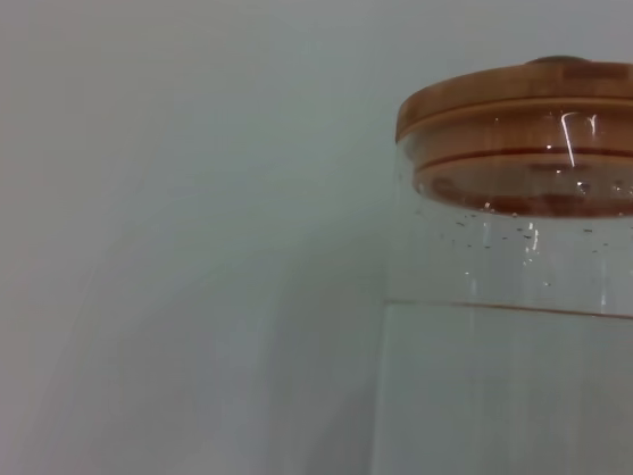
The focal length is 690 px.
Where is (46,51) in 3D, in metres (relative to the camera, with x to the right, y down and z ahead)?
(-0.162, -0.111, 0.418)

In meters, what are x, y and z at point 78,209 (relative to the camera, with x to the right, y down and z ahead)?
(-0.139, -0.016, 0.405)

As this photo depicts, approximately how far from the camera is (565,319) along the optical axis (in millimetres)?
263

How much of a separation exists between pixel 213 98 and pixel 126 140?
2.28 inches

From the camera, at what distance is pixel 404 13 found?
448 millimetres

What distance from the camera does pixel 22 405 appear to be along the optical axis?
0.384 meters

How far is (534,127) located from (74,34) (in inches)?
11.43

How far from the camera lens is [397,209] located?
0.402 metres

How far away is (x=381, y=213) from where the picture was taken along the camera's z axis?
0.426 m

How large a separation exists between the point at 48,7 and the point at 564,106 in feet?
1.038

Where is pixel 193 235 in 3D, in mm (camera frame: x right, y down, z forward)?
(-73, -1, 410)

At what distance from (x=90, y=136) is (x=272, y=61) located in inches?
4.70

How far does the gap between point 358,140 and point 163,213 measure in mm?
127

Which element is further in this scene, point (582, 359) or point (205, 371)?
point (205, 371)

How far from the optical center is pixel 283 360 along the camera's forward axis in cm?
40.4

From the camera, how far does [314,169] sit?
1.393ft

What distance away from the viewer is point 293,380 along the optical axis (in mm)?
404

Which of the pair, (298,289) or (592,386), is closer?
(592,386)

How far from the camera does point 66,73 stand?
0.418m

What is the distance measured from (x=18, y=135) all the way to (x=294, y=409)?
22.7 cm

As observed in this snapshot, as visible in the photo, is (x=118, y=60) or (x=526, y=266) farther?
(x=118, y=60)
